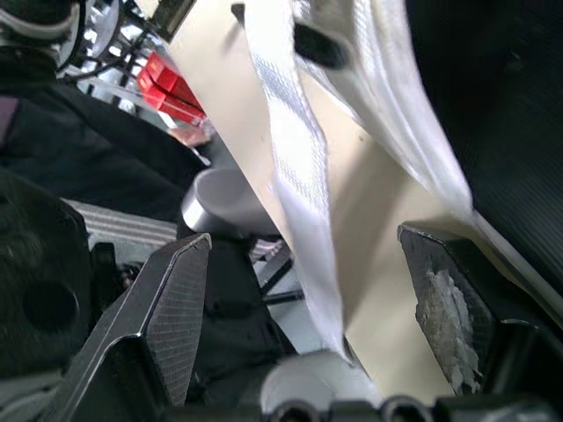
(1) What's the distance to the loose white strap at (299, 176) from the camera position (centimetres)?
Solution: Roughly 9.2 centimeters from the viewpoint.
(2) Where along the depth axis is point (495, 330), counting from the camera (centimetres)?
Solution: I'd say 6.0 centimeters.
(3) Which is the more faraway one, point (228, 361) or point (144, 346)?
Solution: I'd go with point (228, 361).
